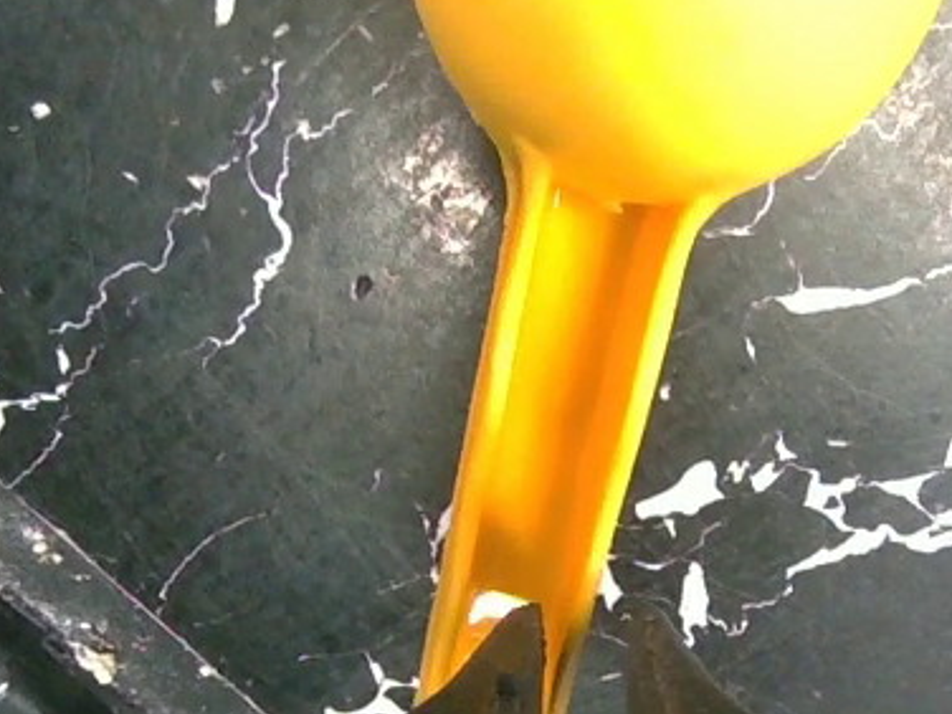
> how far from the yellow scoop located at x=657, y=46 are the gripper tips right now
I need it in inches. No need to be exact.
3
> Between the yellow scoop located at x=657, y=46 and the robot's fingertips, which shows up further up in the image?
the yellow scoop located at x=657, y=46
